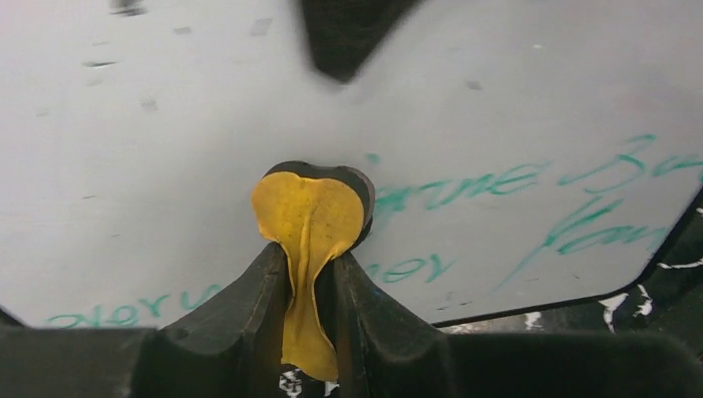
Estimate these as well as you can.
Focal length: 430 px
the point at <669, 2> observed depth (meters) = 0.121
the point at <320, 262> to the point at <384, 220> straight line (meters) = 0.052
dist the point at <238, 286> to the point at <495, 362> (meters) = 0.079
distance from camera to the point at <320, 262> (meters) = 0.125
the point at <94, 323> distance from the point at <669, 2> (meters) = 0.244
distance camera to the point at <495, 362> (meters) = 0.032
